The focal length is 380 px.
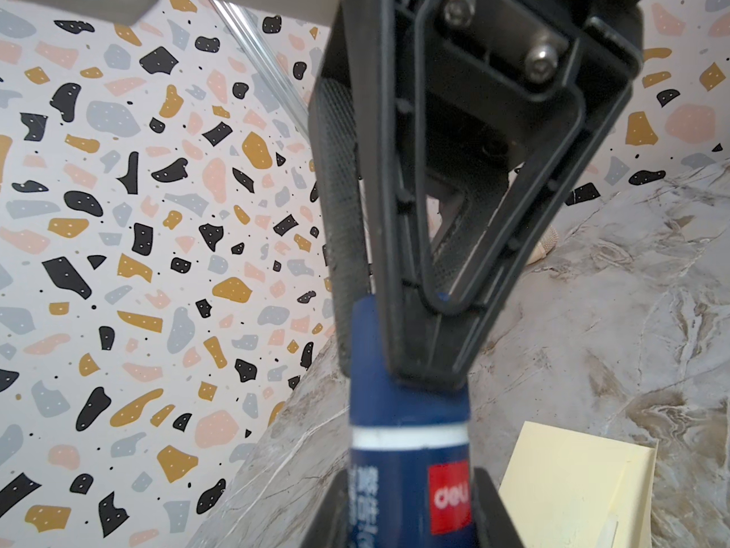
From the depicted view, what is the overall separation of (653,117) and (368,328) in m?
0.635

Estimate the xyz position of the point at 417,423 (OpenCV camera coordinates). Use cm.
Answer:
(1.0, 2.6, 7.0)

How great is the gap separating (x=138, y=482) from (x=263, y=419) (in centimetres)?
18.1

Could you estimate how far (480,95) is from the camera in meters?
0.086

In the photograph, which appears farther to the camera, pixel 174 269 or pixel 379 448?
pixel 174 269

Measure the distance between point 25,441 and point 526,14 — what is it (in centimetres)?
64.4

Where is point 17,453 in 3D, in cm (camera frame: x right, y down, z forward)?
(-39.3, 19.3, 49.6)

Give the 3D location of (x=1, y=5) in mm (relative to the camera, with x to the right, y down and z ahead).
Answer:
(-456, -322, 564)

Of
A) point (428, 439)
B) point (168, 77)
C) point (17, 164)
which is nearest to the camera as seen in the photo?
point (428, 439)

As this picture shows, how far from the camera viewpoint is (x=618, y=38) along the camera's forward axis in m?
0.079

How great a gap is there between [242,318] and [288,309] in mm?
88

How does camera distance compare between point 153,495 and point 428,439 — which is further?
point 153,495

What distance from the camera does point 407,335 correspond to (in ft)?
0.230

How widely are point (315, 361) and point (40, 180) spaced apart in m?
0.448

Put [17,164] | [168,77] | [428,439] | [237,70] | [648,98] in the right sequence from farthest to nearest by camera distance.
[237,70] → [168,77] → [17,164] → [648,98] → [428,439]

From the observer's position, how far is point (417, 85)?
0.071 metres

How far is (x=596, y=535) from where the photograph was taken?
24.6cm

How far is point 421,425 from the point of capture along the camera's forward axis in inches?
2.76

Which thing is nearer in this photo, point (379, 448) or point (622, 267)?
point (379, 448)

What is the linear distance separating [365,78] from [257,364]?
66.6cm

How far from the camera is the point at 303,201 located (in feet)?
2.636

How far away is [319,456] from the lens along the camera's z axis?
1.676 ft

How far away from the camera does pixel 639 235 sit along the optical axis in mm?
424
